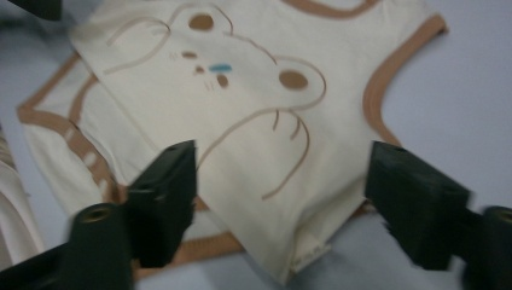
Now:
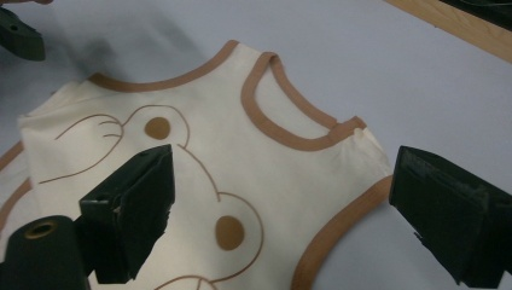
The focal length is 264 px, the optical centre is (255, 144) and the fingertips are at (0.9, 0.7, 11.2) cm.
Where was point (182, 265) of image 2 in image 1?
[257, 104]
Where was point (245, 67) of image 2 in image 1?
out of view
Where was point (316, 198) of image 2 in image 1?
[368, 47]
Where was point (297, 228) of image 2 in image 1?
[355, 70]
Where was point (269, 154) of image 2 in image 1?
[313, 26]
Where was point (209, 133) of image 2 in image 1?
[251, 19]
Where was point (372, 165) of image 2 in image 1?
[418, 12]
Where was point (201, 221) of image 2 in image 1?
[263, 77]
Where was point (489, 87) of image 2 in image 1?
out of view
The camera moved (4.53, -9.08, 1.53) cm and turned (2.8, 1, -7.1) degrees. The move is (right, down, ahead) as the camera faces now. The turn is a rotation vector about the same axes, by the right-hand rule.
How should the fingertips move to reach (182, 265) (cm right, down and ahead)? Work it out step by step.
In image 1: (257, 104)
Lens distortion: small
Without the rotation = (257, 104) rotated by (-2.8, -1, 7.1) degrees = (257, 117)
Shift in y = 117 − 265 = -148 px
Pixels from centre = 117 − 144 = -27 px
Depth = (focal length × move down − pixels from centre × move ahead) ÷ shift = (264 × (-9.08) − (-27) × 1.53) ÷ (-148) = (-2397.12 − (-41.31)) ÷ (-148) = -2355.81 ÷ (-148) = 15.9 cm
Right of the camera = (x − centre x) × depth ÷ focal length = (182 − 255) × 15.9 ÷ 264 = -4.4 cm
Down from the camera = (y − centre y) × depth ÷ focal length = (265 − 144) × 15.9 ÷ 264 = 7.3 cm
Offset = (right, down, depth) − fingertips = (-4.4, 7.3, 15.9) − (0.9, 0.7, 11.2) = (-5.3, 6.6, 4.7) cm
Between the fingers? no
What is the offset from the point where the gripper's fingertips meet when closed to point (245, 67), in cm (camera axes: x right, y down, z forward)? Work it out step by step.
In image 1: out of view, so can't triangulate
Estimated depth ≈ 26.9 cm
Right of the camera = (x − centre x) × depth ÷ focal length = (245 − 255) × 26.9 ÷ 264 = -1.0 cm
Down from the camera = (y − centre y) × depth ÷ focal length = (67 − 144) × 26.9 ÷ 264 = -7.8 cm
Offset = (right, down, depth) − fingertips = (-1.0, -7.8, 26.9) − (0.9, 0.7, 11.2) = (-1.9, -8.5, 15.7) cm
Between the fingers? no
